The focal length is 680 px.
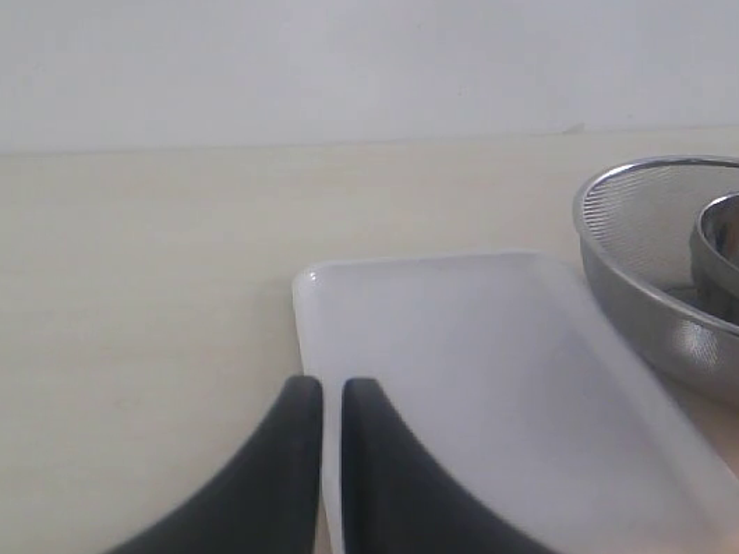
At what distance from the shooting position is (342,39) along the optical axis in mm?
617

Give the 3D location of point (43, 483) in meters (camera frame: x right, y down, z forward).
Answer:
(-0.155, 0.098, 0.325)

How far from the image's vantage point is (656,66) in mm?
687

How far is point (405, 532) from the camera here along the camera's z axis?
0.069 metres

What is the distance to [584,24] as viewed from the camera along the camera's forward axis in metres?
0.649

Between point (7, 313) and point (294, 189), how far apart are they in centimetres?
24.9

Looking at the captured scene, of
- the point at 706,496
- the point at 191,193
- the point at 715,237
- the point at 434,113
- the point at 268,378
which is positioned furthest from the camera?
the point at 434,113

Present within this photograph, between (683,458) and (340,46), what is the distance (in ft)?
1.451

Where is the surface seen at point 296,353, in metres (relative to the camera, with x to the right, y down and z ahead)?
(-0.044, 0.046, 0.408)

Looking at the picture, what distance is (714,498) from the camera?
329mm

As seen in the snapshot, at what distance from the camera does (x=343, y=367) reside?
15.65 inches

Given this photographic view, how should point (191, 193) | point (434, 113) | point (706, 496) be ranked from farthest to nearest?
point (434, 113)
point (191, 193)
point (706, 496)

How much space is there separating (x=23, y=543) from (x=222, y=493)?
275 millimetres

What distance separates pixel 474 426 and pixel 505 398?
2.9cm

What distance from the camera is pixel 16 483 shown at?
12.77 inches

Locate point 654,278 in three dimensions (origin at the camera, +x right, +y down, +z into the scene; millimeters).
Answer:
(189, 1, 468)

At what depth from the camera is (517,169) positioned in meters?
0.633

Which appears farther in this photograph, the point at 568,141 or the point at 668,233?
the point at 568,141

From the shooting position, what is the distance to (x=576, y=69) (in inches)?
26.50

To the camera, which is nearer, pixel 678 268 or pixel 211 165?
pixel 678 268

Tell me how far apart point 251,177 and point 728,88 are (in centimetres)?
49.2

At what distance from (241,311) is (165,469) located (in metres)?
0.128

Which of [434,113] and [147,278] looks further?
[434,113]
